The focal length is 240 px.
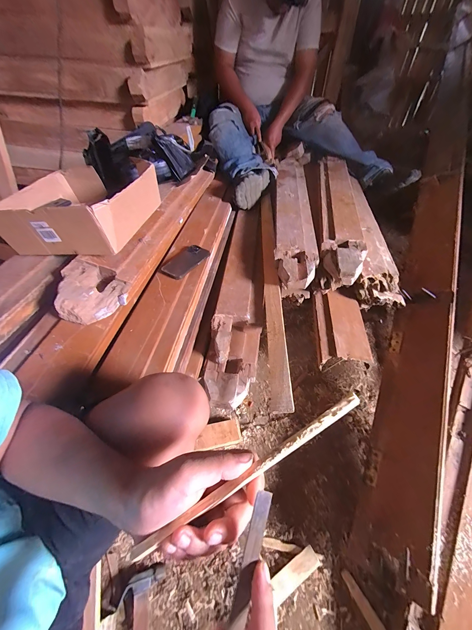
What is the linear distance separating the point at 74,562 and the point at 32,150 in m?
1.961

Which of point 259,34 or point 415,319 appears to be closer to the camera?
point 415,319

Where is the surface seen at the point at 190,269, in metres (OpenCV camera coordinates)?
(-0.134, -0.133, 0.696)

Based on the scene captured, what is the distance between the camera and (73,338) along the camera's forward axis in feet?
1.505

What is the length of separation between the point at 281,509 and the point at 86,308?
65.4 cm

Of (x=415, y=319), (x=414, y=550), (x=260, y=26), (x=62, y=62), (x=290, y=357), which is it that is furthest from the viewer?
(x=260, y=26)

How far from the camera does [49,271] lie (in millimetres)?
522

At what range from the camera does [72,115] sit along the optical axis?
3.922ft

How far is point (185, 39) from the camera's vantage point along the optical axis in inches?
50.93

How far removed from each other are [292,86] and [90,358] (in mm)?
1776

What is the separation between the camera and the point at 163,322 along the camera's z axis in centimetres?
56.6

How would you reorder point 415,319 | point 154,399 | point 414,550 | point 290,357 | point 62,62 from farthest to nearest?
1. point 62,62
2. point 290,357
3. point 415,319
4. point 414,550
5. point 154,399

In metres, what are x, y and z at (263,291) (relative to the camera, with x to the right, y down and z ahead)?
(0.080, -0.068, 0.704)

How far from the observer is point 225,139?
122.3 cm

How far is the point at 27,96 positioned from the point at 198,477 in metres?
1.802

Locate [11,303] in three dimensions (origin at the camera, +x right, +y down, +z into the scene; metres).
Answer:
(-0.434, -0.023, 0.463)

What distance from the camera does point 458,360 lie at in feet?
2.003

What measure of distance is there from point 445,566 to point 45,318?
2.953ft

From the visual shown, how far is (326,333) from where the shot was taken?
0.704 metres

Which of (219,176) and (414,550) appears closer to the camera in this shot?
(414,550)

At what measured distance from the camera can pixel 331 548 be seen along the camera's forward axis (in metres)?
0.540

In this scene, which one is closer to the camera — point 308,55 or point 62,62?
point 62,62

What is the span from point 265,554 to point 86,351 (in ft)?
1.929
